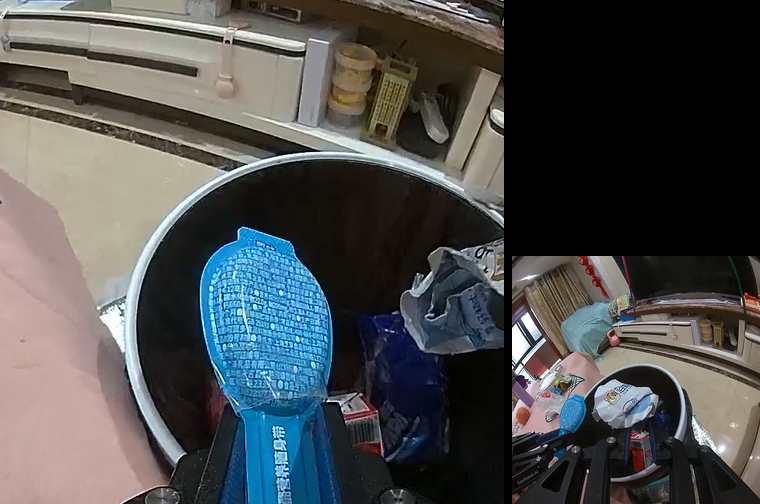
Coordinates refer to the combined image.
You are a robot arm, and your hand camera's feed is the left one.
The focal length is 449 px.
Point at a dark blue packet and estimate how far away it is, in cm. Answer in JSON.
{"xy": [404, 393], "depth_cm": 24.7}
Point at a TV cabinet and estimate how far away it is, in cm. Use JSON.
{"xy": [154, 45], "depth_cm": 91.3}
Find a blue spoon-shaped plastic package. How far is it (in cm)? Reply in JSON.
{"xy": [267, 321], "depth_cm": 11.9}
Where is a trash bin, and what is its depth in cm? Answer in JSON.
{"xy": [154, 263], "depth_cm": 18.5}
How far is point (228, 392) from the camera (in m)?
0.112
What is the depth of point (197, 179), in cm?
99.1
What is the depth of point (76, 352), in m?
0.178
